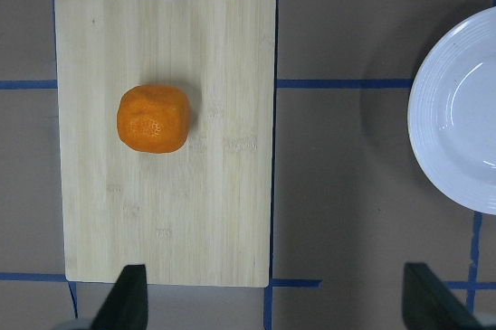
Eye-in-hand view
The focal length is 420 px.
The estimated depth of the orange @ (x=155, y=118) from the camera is 0.410 m.
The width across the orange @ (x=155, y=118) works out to 0.074 m.
